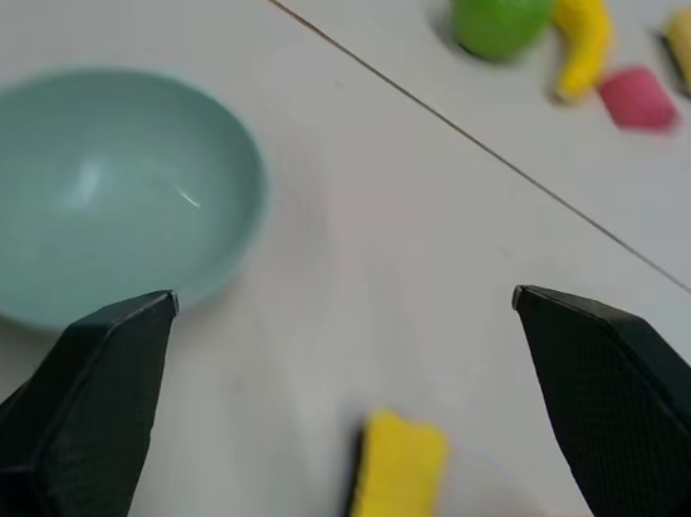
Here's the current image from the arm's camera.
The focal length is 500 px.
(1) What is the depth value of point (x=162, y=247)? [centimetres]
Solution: around 22.2 centimeters
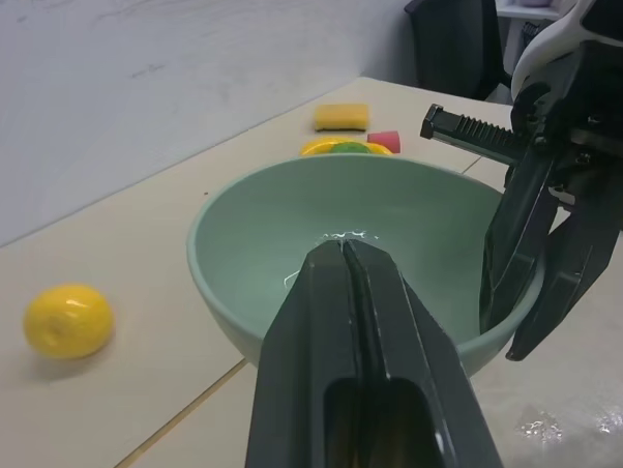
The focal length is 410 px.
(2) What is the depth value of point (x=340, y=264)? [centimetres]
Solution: around 7.7 centimeters
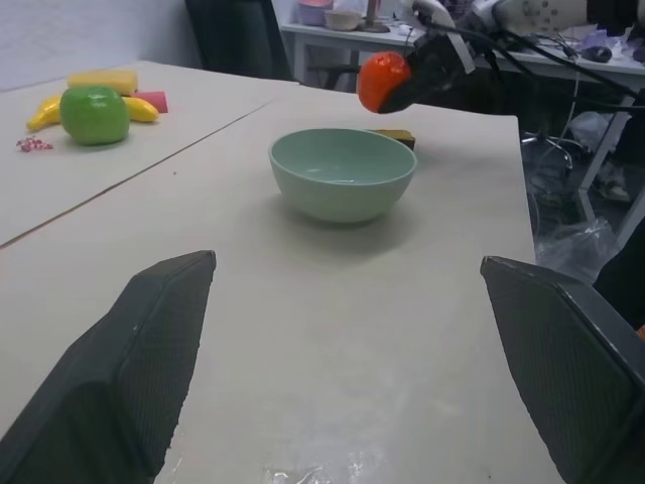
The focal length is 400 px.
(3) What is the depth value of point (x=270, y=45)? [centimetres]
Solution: around 107.9 centimeters
